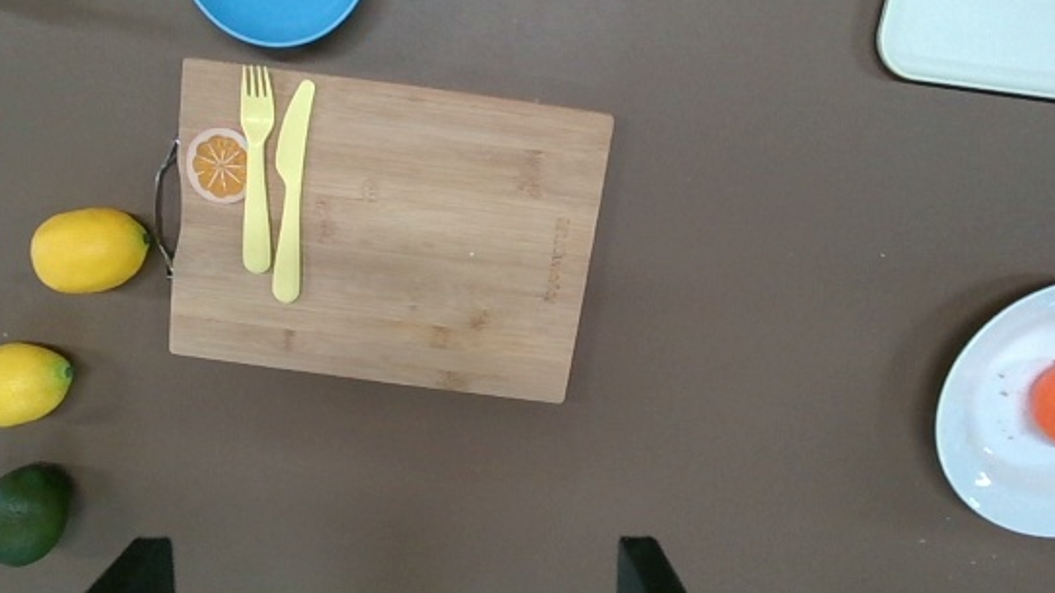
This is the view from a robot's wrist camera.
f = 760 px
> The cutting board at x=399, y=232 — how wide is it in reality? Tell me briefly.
The estimated width of the cutting board at x=399, y=232 is 326 millimeters.
